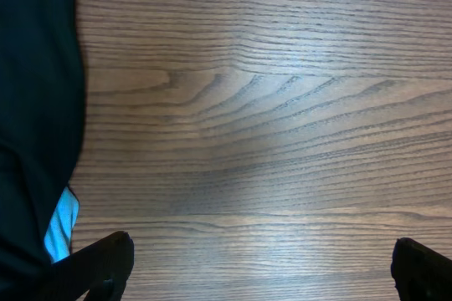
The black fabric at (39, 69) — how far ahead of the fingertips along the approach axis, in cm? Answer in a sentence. The black fabric at (39, 69) lies ahead of the gripper tips, along the gripper axis, by 11.9 centimeters.
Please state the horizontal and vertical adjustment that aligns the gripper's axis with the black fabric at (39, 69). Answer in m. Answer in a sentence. The in-plane displacement from the gripper axis to the black fabric at (39, 69) amounts to 0.154 meters left and 0.041 meters up.
